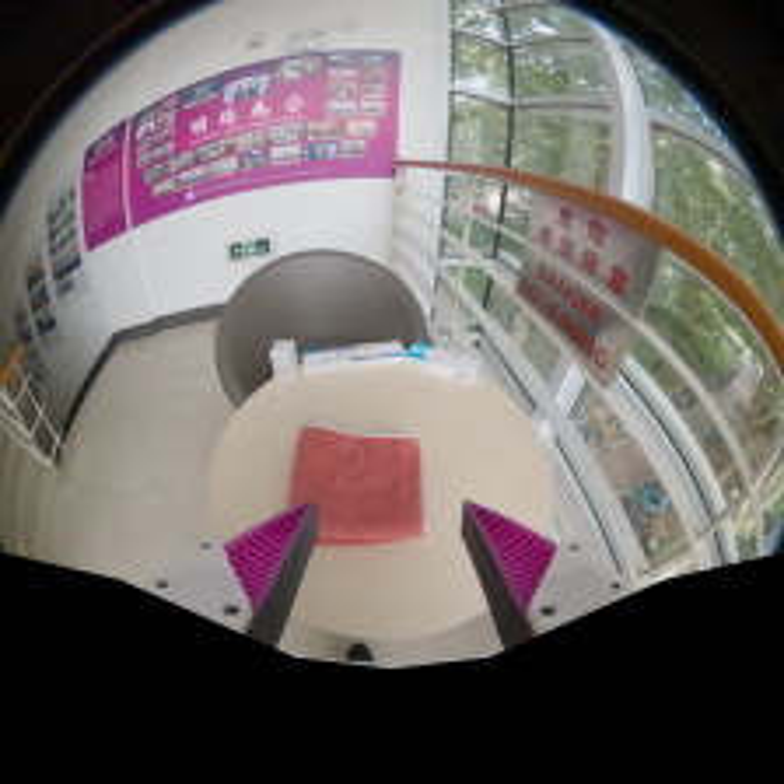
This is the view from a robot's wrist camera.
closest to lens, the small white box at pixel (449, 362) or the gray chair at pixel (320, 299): The small white box.
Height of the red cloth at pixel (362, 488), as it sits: 4.5 cm.
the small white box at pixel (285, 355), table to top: 6.5 cm.
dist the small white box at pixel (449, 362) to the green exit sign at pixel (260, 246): 205.2 cm.
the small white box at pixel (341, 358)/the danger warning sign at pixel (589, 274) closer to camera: The danger warning sign.
